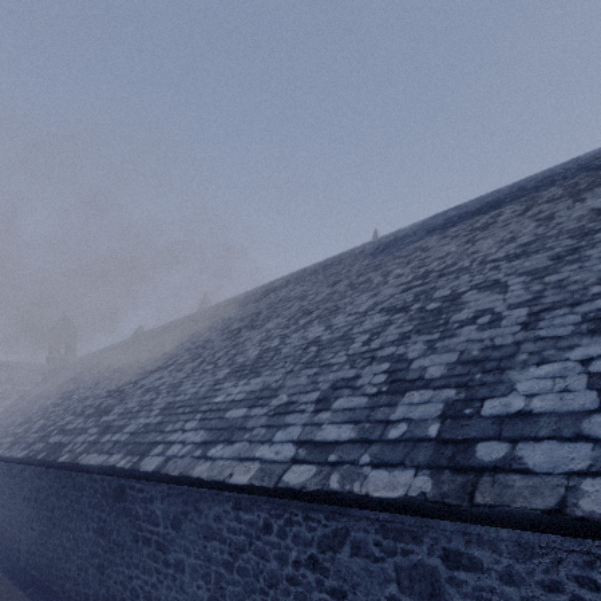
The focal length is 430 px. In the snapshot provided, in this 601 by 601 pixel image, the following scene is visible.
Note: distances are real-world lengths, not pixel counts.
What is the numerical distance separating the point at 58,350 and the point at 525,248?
36.9m

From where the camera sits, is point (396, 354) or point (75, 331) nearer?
point (396, 354)

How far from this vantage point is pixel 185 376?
1107 centimetres

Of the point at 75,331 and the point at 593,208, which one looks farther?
the point at 75,331

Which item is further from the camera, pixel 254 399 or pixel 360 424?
pixel 254 399

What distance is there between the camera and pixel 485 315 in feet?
17.8

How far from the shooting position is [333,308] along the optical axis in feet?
30.3

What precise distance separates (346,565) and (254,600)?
1627 mm

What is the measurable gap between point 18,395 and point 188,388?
2673 cm

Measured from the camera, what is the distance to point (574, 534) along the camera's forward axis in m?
2.51

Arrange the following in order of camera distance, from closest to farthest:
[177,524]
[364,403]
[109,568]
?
[364,403]
[177,524]
[109,568]

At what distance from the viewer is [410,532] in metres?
3.54

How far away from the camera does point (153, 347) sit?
19891 millimetres

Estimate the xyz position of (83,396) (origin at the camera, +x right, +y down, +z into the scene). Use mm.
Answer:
(-8504, 3939, 17436)

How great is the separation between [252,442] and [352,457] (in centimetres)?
202

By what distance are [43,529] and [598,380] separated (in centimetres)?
1310

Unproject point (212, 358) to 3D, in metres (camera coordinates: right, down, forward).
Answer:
(-2.25, 1.56, 11.23)

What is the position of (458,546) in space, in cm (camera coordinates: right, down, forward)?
(129, 202, 320)

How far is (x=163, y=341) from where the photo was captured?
19730mm

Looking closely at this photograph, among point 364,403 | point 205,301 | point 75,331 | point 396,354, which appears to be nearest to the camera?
point 364,403

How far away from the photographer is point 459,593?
3110mm

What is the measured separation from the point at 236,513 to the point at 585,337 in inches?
181

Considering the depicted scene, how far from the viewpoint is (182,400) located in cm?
942
